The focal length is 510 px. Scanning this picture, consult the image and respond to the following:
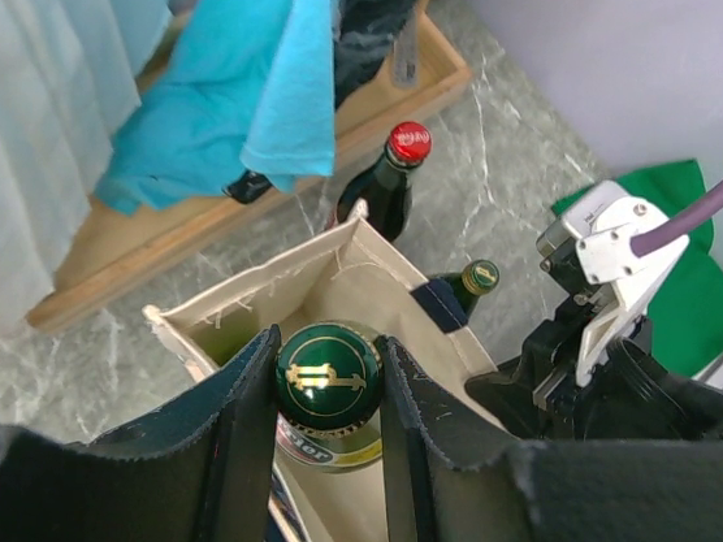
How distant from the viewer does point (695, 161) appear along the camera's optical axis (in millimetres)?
644

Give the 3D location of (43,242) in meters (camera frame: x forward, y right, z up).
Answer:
(0.363, -0.231, 0.021)

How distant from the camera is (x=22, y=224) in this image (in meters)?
0.325

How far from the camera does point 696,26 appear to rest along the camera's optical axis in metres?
0.563

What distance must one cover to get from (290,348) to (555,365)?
16.2 centimetres

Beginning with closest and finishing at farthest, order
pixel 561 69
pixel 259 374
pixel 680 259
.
pixel 259 374, pixel 680 259, pixel 561 69

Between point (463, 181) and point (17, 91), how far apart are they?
1.601 ft

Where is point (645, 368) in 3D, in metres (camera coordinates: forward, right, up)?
(0.232, 0.130, -0.045)

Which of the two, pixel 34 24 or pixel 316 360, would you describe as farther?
pixel 34 24

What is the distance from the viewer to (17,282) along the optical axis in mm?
339

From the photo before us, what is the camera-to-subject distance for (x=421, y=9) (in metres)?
0.626

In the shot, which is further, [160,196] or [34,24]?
[160,196]

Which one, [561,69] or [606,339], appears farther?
[561,69]

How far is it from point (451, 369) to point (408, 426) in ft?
0.907

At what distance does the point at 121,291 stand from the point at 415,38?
43.8cm

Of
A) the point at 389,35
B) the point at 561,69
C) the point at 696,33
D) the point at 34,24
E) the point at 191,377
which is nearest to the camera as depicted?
the point at 34,24

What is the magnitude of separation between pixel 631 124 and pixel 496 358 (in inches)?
14.62

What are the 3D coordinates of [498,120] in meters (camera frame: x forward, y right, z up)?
(0.698, 0.186, 0.205)

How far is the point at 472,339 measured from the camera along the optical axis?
0.316 meters

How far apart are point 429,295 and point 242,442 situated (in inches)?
9.95

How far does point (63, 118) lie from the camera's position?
36.3cm

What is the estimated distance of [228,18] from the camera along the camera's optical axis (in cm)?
58.7

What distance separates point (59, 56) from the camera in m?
0.338
